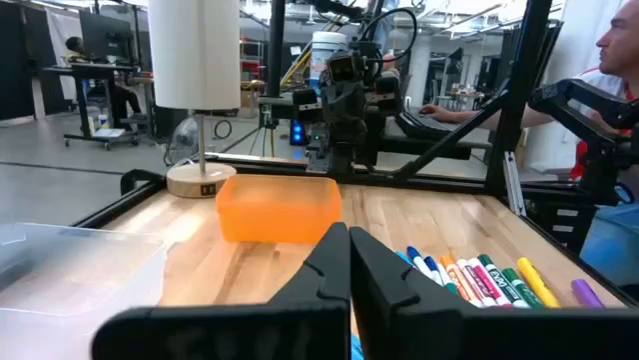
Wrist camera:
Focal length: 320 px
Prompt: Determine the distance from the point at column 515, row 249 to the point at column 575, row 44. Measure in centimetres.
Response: 335.1 centimetres.

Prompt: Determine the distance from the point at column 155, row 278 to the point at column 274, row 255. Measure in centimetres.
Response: 13.6 centimetres.

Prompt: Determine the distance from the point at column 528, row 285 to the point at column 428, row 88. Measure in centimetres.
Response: 373.2 centimetres.

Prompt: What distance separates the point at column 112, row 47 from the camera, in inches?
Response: 120.2 inches.

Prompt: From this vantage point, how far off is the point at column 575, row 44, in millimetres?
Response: 2834 millimetres.

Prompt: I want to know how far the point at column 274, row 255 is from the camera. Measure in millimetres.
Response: 405 millimetres.

